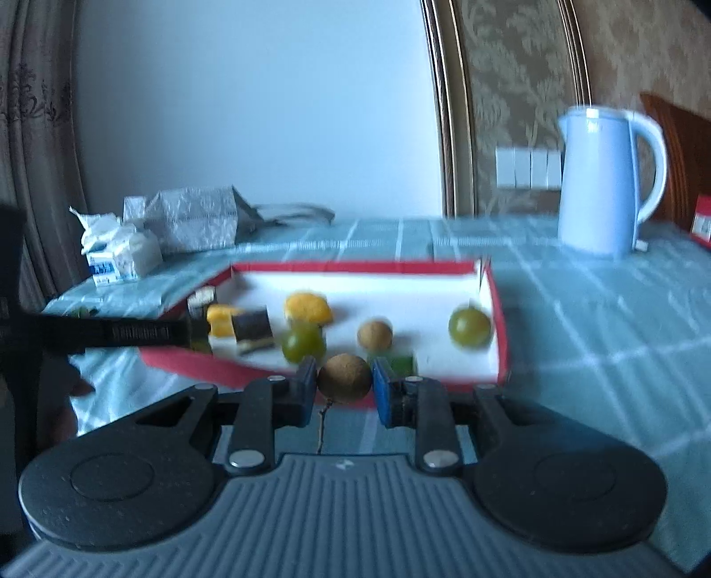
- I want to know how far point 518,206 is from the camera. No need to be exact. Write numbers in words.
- Sixty-nine centimetres.
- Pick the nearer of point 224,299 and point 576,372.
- Point 576,372.
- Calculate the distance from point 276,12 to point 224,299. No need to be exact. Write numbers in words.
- Seventy-seven centimetres.
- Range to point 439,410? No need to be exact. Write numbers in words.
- Eight centimetres.
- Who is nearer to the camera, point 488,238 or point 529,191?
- Point 488,238.
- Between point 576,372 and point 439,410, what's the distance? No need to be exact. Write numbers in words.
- Twenty-one centimetres.
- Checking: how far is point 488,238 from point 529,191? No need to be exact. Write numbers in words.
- Twenty-nine centimetres.
